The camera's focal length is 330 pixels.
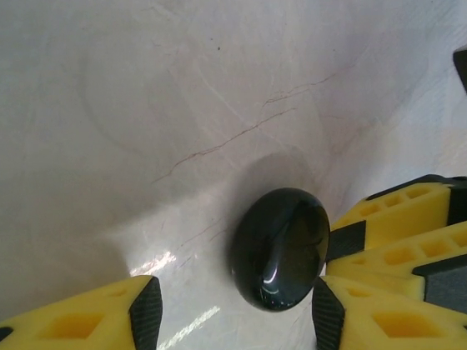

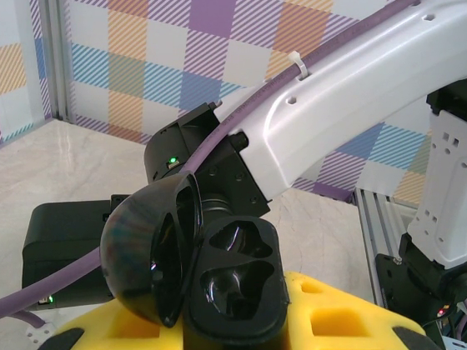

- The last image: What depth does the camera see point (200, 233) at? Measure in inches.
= 3.5
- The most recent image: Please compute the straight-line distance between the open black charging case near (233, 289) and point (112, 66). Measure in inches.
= 30.4
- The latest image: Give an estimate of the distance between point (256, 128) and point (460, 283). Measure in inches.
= 14.8
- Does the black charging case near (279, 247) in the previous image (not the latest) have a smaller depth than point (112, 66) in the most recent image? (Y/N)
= Y.
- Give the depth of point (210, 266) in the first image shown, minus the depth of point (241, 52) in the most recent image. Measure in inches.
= -21.4
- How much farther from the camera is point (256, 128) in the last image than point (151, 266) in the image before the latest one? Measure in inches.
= 3.2
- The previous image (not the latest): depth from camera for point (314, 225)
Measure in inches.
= 5.0
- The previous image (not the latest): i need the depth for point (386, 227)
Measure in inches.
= 6.0
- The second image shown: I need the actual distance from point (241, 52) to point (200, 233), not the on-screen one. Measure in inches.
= 25.0
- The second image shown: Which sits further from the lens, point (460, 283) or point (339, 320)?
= point (460, 283)
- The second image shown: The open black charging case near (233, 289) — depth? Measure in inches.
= 2.8
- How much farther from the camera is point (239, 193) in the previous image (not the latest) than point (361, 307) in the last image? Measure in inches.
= 2.3
